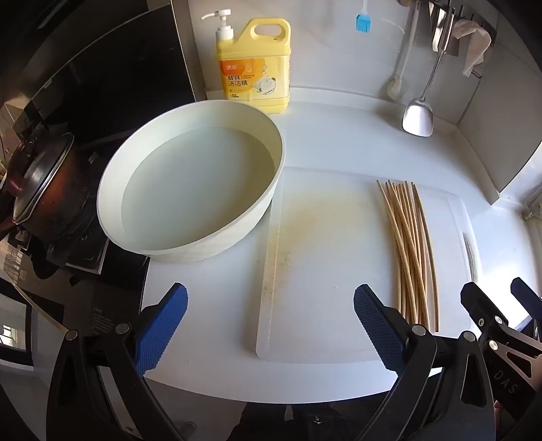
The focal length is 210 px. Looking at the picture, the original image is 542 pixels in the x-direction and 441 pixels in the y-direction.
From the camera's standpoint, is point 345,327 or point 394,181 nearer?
point 345,327

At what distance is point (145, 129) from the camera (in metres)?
0.30

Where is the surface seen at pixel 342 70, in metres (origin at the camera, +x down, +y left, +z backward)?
(-0.357, -0.164, -0.356)

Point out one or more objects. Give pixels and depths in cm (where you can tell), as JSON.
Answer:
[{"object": "yellow dish-soap bottle", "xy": [254, 68], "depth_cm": 30.0}, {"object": "pot", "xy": [44, 183]}, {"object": "white round basin", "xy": [190, 189], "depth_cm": 28.6}, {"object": "board", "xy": [322, 257], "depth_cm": 24.8}]

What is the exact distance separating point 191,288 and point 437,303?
0.33 m

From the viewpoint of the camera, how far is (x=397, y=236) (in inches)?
9.69

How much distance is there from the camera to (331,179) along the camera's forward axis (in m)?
0.30

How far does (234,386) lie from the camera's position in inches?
7.29

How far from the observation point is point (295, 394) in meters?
0.18

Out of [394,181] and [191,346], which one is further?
[394,181]

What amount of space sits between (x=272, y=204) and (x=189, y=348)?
0.22 meters

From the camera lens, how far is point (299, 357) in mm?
197

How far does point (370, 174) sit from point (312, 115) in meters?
0.20

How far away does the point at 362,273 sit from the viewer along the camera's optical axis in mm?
236

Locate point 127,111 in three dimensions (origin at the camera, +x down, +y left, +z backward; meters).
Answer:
(-0.284, 0.352, -0.360)

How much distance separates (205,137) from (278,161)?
0.567 ft

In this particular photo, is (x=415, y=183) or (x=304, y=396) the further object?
(x=415, y=183)

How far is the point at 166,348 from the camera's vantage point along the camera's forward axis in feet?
0.67
